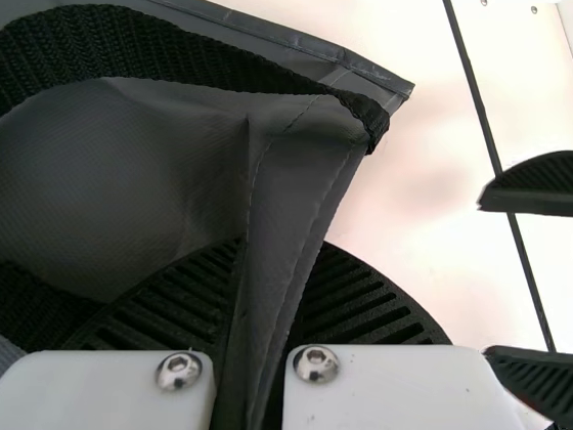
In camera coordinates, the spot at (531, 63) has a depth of 24.5 in.
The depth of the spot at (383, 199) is 17.0 in.
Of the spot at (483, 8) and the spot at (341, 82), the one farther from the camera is the spot at (483, 8).
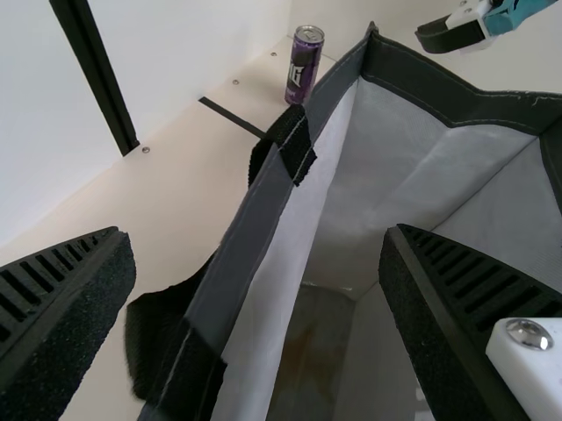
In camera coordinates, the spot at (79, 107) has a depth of 19.5 in.
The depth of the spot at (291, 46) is 33.3 in.
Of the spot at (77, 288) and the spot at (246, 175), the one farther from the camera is the spot at (246, 175).
